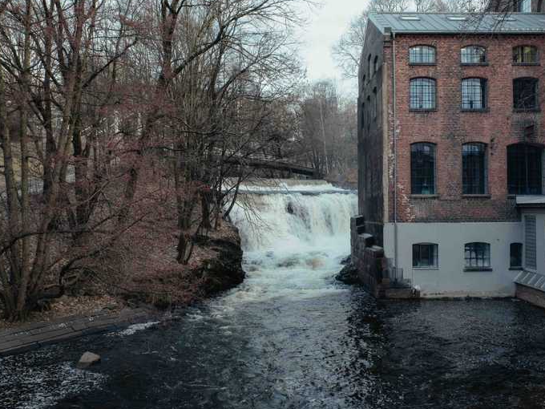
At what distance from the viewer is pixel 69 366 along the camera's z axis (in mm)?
10578

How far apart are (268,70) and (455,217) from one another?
823 centimetres

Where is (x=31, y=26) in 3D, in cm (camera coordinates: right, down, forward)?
(-530, -391, 1199)

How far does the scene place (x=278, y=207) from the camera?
28.1 meters

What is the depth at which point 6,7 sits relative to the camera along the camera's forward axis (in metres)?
11.4

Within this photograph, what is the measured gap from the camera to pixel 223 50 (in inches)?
766

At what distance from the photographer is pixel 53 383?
31.6 ft

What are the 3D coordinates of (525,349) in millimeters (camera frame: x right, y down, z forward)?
(5609, 3206, 11910)

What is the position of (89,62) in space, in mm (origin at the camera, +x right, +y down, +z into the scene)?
(-4947, -3829, 14692)

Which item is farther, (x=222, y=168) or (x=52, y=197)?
(x=222, y=168)

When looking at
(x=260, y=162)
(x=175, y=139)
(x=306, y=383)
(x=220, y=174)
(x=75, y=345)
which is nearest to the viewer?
(x=306, y=383)

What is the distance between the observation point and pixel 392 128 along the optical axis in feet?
60.7

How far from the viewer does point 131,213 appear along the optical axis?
1272cm

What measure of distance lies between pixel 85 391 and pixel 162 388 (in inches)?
50.0

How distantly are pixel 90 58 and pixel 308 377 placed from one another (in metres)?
9.23

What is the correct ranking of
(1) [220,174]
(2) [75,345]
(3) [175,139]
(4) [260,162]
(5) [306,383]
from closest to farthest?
1. (5) [306,383]
2. (2) [75,345]
3. (3) [175,139]
4. (1) [220,174]
5. (4) [260,162]

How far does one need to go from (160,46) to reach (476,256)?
12442mm

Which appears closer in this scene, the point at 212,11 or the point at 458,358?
the point at 458,358

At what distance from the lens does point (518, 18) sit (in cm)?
1986

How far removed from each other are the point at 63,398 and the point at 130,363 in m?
1.98

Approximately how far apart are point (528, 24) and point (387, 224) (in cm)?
907

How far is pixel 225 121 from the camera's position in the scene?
20.1 metres

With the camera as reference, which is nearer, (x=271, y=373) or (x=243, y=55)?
(x=271, y=373)
